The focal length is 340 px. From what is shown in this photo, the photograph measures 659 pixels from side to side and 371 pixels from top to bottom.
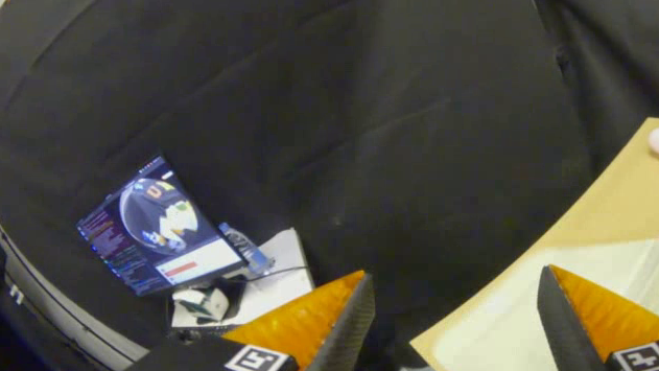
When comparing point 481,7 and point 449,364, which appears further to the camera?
point 481,7

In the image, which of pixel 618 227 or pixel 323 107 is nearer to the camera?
pixel 618 227

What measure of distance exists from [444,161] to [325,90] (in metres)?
0.358

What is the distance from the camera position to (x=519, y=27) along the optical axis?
2.061 feet

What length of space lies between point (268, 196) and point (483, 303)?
0.627m

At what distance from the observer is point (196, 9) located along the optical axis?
67.8 centimetres

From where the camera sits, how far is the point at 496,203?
0.851m

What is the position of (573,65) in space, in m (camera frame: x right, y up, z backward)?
(0.629, 0.365, -0.663)

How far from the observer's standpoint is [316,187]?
90.2cm

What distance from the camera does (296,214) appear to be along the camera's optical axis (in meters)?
0.957

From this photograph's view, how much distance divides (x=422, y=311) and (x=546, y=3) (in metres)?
1.167

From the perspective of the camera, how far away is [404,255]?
3.084 ft

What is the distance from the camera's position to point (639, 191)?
16.23 inches

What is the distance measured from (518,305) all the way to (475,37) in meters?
0.663

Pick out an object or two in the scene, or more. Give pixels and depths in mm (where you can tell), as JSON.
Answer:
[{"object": "lit laptop", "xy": [158, 227]}, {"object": "wooden worktop", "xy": [612, 201], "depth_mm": 445}]

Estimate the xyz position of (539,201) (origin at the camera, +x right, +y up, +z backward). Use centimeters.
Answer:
(59.8, -6.8, -84.2)

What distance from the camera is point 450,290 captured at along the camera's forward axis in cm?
100.8

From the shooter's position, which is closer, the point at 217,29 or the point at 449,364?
the point at 449,364
